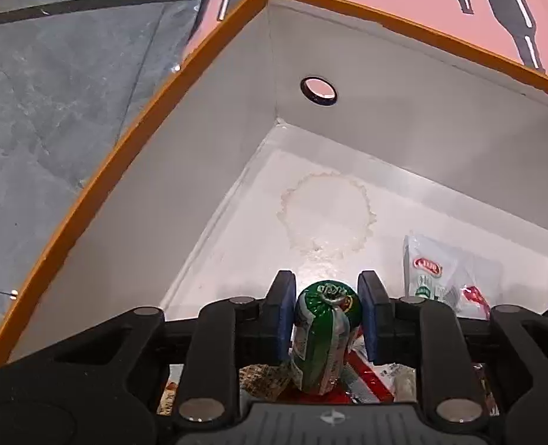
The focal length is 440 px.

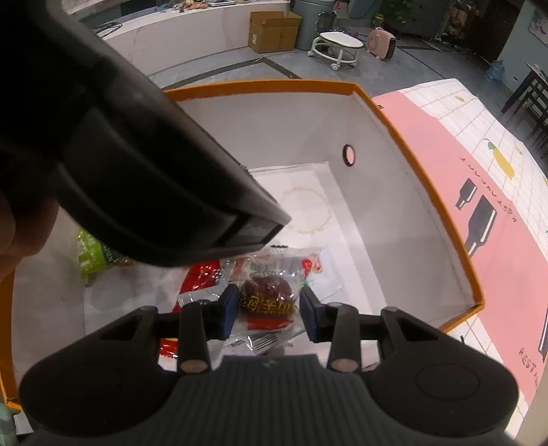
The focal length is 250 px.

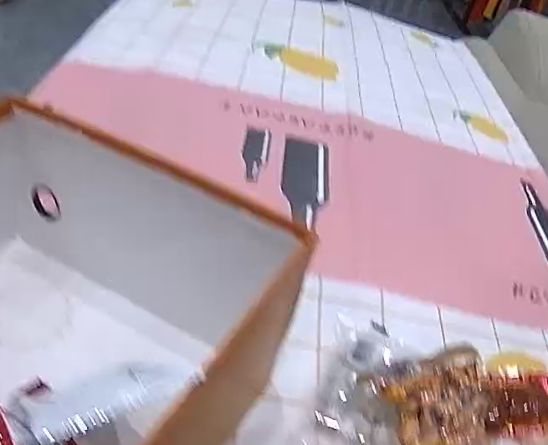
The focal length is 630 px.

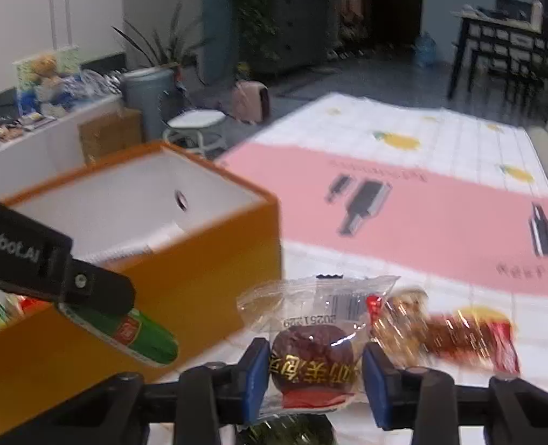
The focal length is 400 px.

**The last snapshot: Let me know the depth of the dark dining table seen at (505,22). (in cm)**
258.9 centimetres.

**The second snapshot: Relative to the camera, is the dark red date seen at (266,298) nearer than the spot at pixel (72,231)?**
Yes.

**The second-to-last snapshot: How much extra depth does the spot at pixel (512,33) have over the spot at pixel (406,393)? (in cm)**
81.1 centimetres.

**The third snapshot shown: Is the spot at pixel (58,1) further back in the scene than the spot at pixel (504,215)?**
Yes.

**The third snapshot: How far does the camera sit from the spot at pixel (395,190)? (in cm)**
59.4 centimetres.

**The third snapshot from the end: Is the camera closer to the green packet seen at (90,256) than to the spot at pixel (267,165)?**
Yes.

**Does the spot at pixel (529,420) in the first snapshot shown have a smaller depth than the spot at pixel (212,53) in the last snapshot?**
Yes.

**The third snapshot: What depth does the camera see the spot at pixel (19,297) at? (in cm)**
38.1 centimetres.

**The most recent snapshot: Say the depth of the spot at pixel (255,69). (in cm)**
317.9 centimetres.

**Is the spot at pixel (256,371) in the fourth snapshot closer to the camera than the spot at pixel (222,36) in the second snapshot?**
Yes.

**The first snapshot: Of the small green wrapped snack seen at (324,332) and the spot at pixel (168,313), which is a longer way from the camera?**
The spot at pixel (168,313).

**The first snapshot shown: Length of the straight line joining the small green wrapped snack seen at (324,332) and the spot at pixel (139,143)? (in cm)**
9.7 centimetres.

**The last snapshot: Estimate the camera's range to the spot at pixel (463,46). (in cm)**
287.6 centimetres.

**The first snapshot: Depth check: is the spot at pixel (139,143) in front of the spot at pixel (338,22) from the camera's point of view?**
Yes.

